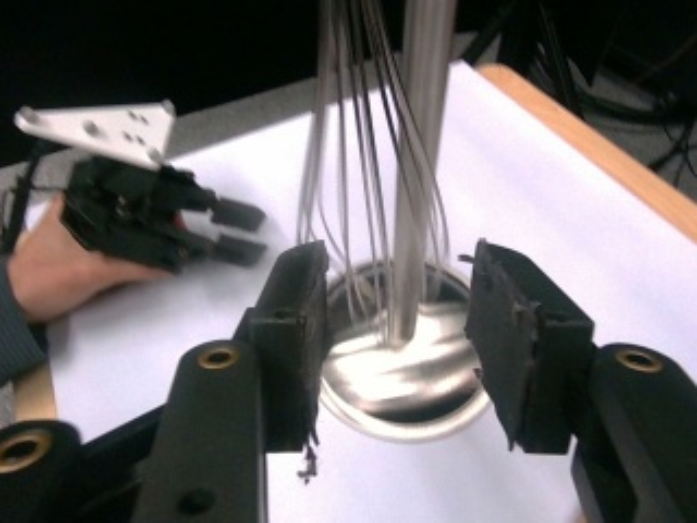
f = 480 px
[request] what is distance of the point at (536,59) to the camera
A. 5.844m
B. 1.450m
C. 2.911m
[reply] B.
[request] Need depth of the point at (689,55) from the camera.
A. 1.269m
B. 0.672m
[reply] A.
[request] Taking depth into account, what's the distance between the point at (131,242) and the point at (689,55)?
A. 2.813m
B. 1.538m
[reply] B.
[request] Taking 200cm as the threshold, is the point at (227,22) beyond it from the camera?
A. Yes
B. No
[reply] B.
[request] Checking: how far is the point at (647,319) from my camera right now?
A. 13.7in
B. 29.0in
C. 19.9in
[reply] A.
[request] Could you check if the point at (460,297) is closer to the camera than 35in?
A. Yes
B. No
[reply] A.
